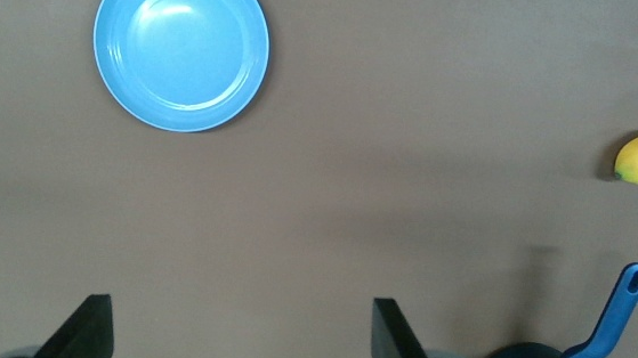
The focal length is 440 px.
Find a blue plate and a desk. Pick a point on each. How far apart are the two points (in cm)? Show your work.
Blue plate: pixel (182, 42), depth ≈ 51.7 cm
Desk: pixel (364, 169), depth ≈ 56.0 cm
Gap across the image ≈ 26.8 cm
Depth gap = 56.0 - 51.7 = 4.3 cm
Straight-line distance = sqrt(gap across the image^2 + depth gap^2) = sqrt(26.8^2 + 4.3^2) = 27.1 cm
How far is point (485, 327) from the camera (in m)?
0.614
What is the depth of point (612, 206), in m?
0.577
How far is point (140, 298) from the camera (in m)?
0.596
